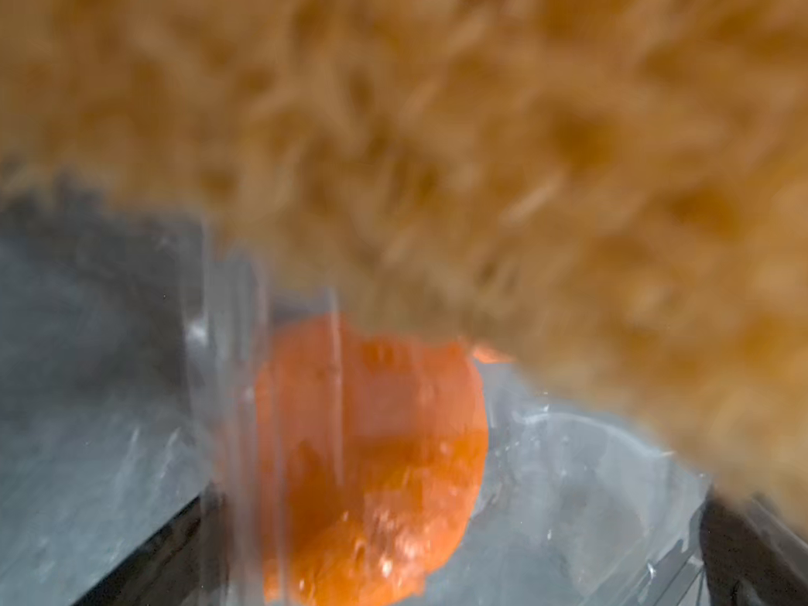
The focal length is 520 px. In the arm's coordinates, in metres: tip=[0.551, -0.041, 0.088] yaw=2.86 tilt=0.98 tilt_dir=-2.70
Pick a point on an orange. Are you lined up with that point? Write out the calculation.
Orange: pixel (374, 467)
Spot straight below the gripper: (393, 499)
Offset right in the picture: about -0.003 m
Offset up in the picture: about 0.005 m
Picture right, in the arm's axes = (cos(yaw), sin(yaw)) = (cos(2.86), sin(2.86)) = (-0.961, 0.278)
Picture up, in the arm's axes = (-sin(yaw), cos(yaw)) = (-0.278, -0.961)
Move = offset right * picture right + offset up * picture up = -0.003 * (-0.961, 0.278) + 0.005 * (-0.278, -0.961) = (0.001, -0.006) m
Target = tip + move = (0.551, -0.041) + (0.001, -0.006) = (0.552, -0.047) m
Distance to move = sqrt(0.001^2 + (-0.006)^2) = 0.006 m
Lined up (within 0.02 m)? 0.006 < 0.02, so yes
